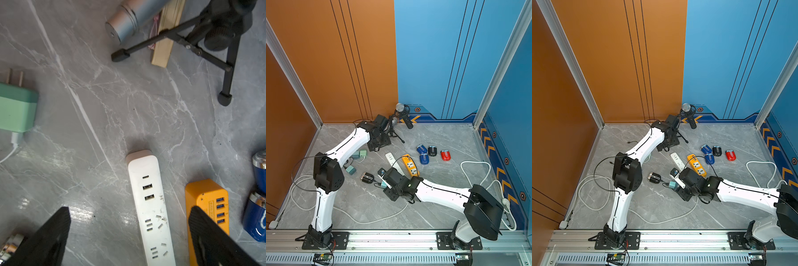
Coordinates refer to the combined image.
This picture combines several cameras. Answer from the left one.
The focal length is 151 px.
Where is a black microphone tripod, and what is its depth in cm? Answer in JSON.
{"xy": [211, 44], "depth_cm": 13.6}
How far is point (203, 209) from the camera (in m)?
0.208
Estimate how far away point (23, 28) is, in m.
0.174
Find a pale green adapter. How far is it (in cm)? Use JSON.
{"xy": [10, 106], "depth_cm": 15.8}
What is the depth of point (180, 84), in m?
0.214
